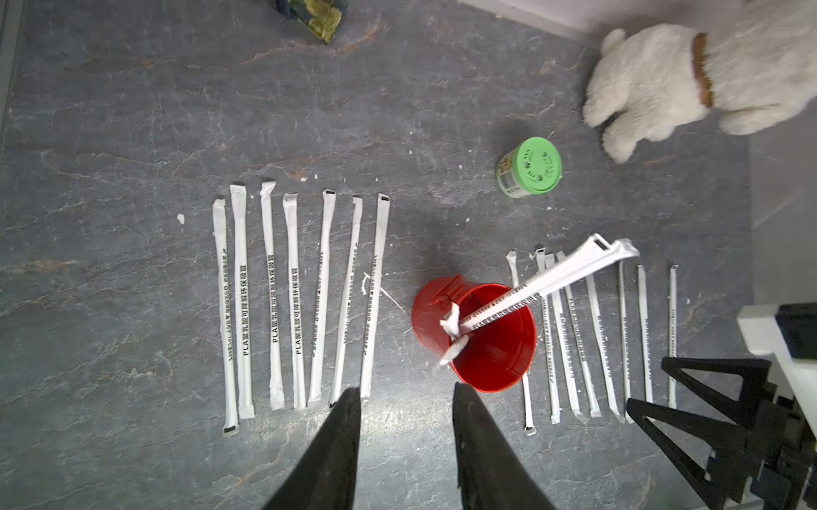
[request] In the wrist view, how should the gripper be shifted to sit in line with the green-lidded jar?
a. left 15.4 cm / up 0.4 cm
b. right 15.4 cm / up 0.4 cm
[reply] b
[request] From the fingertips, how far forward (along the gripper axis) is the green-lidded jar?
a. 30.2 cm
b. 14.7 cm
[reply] a
